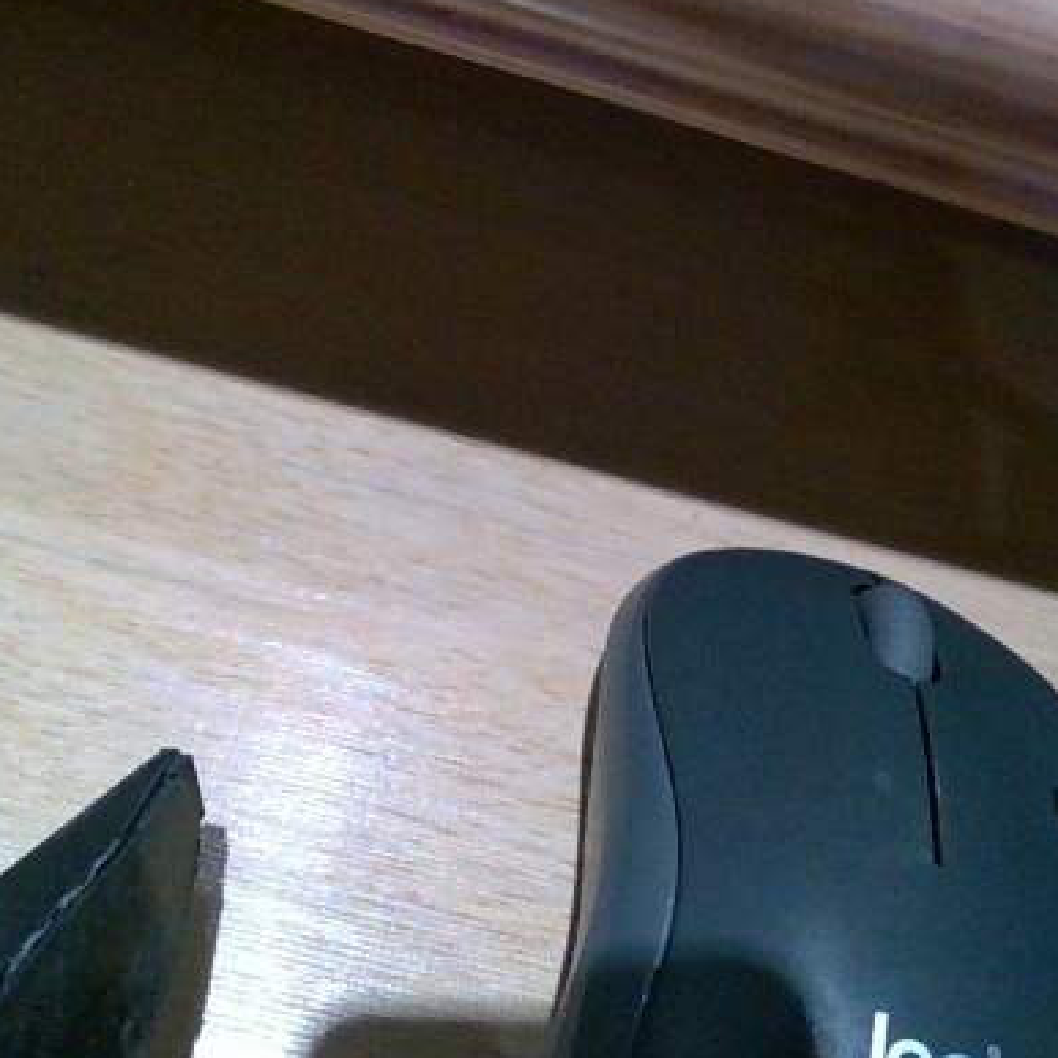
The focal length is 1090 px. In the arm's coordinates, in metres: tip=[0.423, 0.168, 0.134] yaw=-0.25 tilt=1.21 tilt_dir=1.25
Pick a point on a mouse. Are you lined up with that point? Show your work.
Mouse: pixel (846, 895)
Spot straight below the gripper: (623, 804)
Error right in the picture ≈ 0.017 m
Error up in the picture ≈ -0.010 m
Picture right, in the arm's axes = (cos(yaw), sin(yaw)) = (cos(-0.25), sin(-0.25)) = (0.969, -0.247)
Picture up, in the arm's axes = (-sin(yaw), cos(yaw)) = (0.247, 0.969)
Move = error right × picture right + error up × picture up = 0.017 × (0.969, -0.247) + (-0.010) × (0.247, 0.969) = (0.014, -0.014) m
New position = tip + move = (0.423, 0.168) + (0.014, -0.014) = (0.437, 0.154) m
Length of the move = √(0.014² + (-0.014)²) = 0.01980 m
Lined up (within 0.02 m)? 0.01980 < 0.02, so yes
